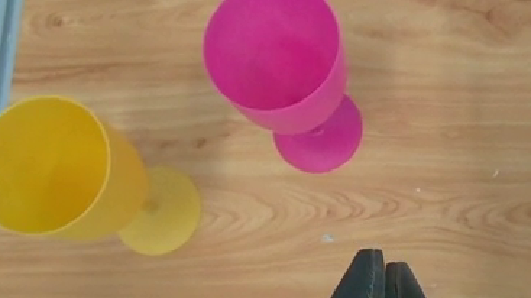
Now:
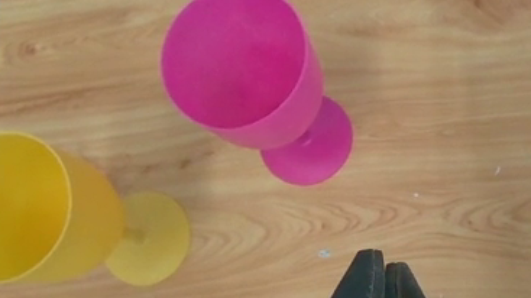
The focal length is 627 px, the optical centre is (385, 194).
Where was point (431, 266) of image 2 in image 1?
[428, 258]
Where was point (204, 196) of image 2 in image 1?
[217, 175]
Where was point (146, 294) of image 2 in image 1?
[154, 263]
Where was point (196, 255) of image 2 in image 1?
[205, 230]
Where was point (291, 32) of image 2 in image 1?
[322, 28]
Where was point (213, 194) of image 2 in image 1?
[226, 174]
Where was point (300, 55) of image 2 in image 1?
[326, 50]
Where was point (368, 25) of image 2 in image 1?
[384, 28]
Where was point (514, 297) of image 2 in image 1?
[502, 291]
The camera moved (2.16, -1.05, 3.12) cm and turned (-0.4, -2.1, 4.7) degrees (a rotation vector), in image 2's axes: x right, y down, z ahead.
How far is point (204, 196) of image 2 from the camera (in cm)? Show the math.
Same point in image 1: (217, 175)
Lens distortion: small
With the camera's turn undone = (217, 175) rotated by (0.4, 2.1, -4.7) degrees = (240, 184)
Shift in x = 240 - 204 = 36 px
Pixels from centre = 240 - 385 = -145 px
Depth = (focal length * move right - pixels from centre * move ahead) / shift = (627 * 2.16 - (-145) * 3.12) / 36 = (1354.32 - (-452.4)) / 36 = 1806.72 / 36 = 50.2 cm
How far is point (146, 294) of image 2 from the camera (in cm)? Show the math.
Same point in image 1: (154, 263)
Lens distortion: small
With the camera's turn undone = (154, 263) rotated by (0.4, 2.1, -4.7) degrees = (186, 275)
Shift in x = 186 - 146 = 40 px
Pixels from centre = 186 - 385 = -199 px
Depth = (focal length * move right - pixels from centre * move ahead) / shift = (627 * 2.16 - (-199) * 3.12) / 40 = (1354.32 - (-620.88)) / 40 = 1975.2 / 40 = 49.4 cm
